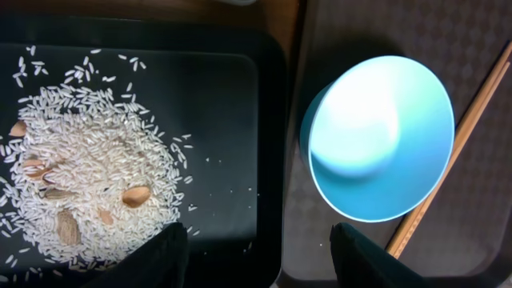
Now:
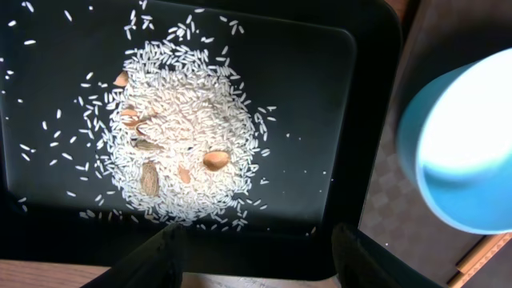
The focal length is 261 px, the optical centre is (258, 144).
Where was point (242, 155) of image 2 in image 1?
[165, 186]
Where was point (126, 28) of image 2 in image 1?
[16, 76]
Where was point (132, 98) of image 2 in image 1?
[34, 147]
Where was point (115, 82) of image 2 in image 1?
[11, 133]
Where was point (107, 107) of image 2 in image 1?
[6, 160]
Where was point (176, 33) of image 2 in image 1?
[74, 75]
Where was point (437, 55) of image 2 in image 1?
[331, 68]
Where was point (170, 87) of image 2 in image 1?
[75, 131]
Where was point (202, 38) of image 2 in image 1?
[104, 78]
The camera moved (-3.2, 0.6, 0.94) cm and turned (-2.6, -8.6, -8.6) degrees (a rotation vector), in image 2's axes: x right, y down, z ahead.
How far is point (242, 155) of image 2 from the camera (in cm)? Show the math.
Match in image 1: (165, 186)
Lens distortion: small
Corrected for the turn = (165, 186) rotated by (2.6, 8.6, 8.6) degrees = (203, 162)
Parallax in x = 203 - 242 = -39 px
Pixels from centre = 203 - 258 = -55 px
Depth = (focal length * move right - pixels from centre * move ahead) / parallax = (261 * (-3.2) - (-55) * 0.94) / (-39) = (-835.2 - (-51.7)) / (-39) = -783.5 / (-39) = 20.1 cm
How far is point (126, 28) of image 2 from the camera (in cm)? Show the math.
Match in image 1: (16, 76)
Lens distortion: small
Corrected for the turn = (16, 76) rotated by (2.6, 8.6, 8.6) degrees = (89, 42)
Parallax in x = 89 - 126 = -37 px
Pixels from centre = 89 - 258 = -169 px
Depth = (focal length * move right - pixels from centre * move ahead) / parallax = (261 * (-3.2) - (-169) * 0.94) / (-37) = (-835.2 - (-158.86)) / (-37) = -676.34 / (-37) = 18.3 cm
